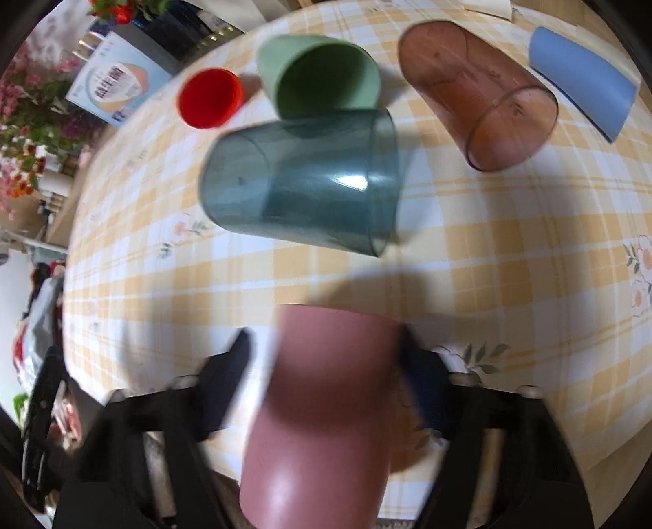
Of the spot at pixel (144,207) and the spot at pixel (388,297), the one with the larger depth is the spot at pixel (144,207).
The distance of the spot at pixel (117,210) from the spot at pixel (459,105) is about 414 mm.
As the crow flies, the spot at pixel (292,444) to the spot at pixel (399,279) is 98 mm.
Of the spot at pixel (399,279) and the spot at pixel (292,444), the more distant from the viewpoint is the spot at pixel (399,279).
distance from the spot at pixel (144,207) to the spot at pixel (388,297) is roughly 283 mm
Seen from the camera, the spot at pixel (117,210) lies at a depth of 276 mm.
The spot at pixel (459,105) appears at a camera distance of 89 mm.
